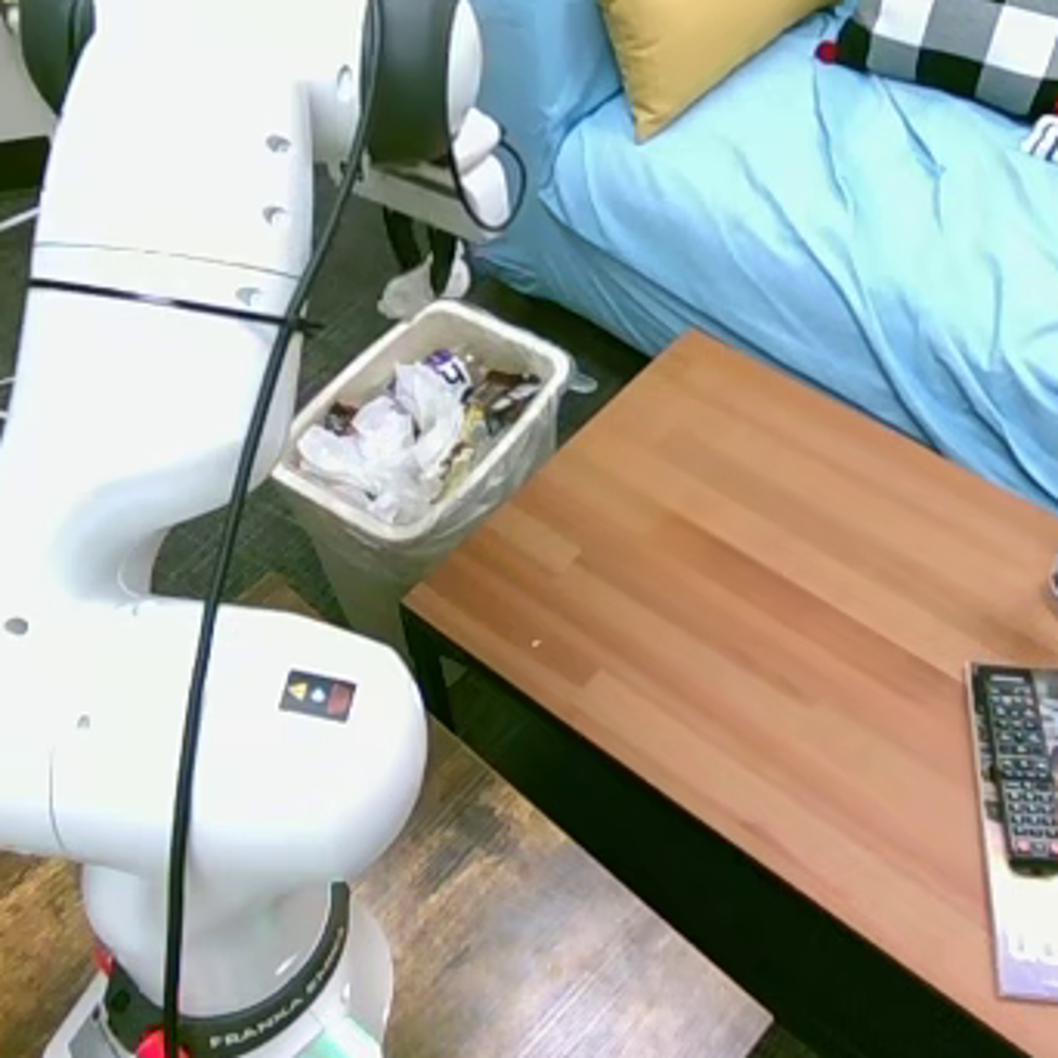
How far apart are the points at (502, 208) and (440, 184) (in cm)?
6.1
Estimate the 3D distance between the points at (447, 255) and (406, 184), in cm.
8.9
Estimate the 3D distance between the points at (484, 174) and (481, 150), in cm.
2.3
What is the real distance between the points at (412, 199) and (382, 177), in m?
0.039
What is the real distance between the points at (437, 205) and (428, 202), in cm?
1.1
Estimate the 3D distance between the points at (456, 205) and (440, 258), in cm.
8.8
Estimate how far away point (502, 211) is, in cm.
111.0
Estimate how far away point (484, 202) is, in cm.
108.4
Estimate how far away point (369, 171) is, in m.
1.151
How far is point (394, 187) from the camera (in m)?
1.142
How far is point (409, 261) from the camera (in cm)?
121.0
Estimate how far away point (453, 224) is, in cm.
112.2
